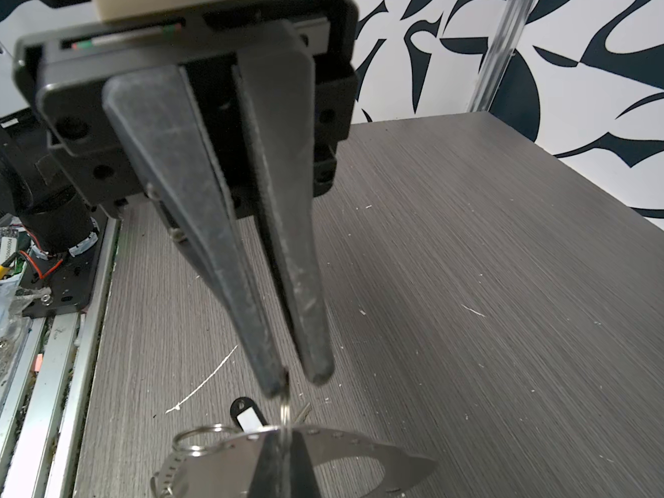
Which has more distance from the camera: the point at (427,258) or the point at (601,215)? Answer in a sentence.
Between the point at (601,215) and the point at (427,258), the object deeper in the scene is the point at (601,215).
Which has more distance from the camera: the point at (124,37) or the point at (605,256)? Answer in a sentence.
Between the point at (605,256) and the point at (124,37), the object deeper in the scene is the point at (605,256).
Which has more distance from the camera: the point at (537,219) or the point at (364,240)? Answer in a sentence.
Between the point at (364,240) and the point at (537,219), the object deeper in the scene is the point at (537,219).
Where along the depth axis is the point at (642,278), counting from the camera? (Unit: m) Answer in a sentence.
Looking through the camera, the point at (642,278) is about 0.446 meters away.
